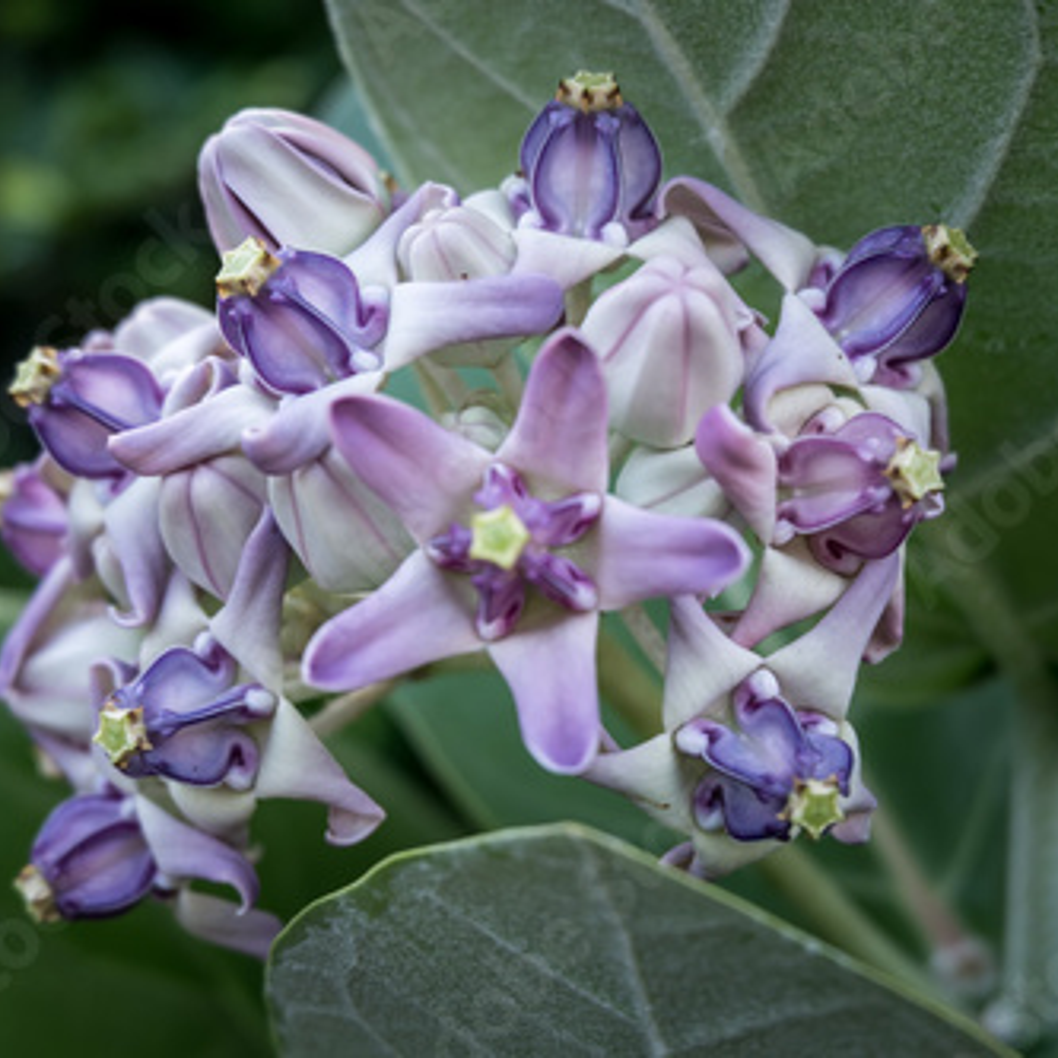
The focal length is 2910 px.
Estimate, in the real 3D scene, the distance from the purple flower crown seen at <471, 503> to the purple petal seen at <395, 630>. In inches, please.
0.5 in
How far into the scene is point <973, 33>, counting from the camera (inches)?
10.5 in
In this image, which is closer: the purple and white flower seen at <513, 551> or point <922, 640>?
the purple and white flower seen at <513, 551>
Between the purple flower bud seen at <290, 185> and the purple and white flower seen at <513, 551>, how far is it (inches)?
1.9 in
Along the viewing direction, how far away is the purple petal seen at <395, 630> (inches)?
9.8 in
